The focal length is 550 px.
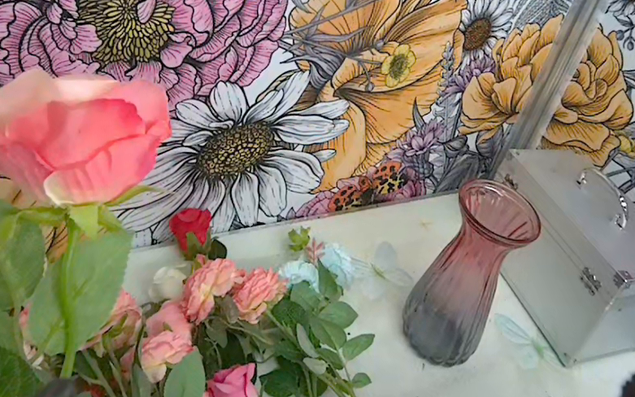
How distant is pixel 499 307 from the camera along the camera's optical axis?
83.9 centimetres

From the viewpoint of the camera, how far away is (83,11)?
540mm

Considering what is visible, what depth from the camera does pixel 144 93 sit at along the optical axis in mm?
235

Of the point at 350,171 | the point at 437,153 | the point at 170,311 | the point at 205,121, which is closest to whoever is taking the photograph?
the point at 170,311

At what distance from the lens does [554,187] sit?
802 millimetres

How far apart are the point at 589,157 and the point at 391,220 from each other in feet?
1.206

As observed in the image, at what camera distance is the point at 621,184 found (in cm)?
88.9

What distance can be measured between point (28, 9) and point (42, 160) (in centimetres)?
37.2

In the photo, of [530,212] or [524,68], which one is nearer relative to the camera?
[530,212]

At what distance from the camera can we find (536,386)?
2.454ft

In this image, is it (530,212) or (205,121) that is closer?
(530,212)

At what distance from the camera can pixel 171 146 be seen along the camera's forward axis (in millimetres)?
694

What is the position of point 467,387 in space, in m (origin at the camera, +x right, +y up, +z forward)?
(0.192, -0.217, 0.724)

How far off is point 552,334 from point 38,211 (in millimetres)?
745

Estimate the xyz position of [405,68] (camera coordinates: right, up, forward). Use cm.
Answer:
(13.1, 18.3, 79.0)

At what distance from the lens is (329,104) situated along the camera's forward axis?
0.768 metres

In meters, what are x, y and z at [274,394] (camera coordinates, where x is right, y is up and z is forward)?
(-0.045, -0.196, 0.653)

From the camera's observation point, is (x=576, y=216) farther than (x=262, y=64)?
Yes

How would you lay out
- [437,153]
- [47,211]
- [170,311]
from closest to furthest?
[47,211]
[170,311]
[437,153]

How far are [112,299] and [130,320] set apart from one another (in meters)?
0.332

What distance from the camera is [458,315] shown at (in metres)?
0.688

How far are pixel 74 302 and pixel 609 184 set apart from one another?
812 mm

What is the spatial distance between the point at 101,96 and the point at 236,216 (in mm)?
615
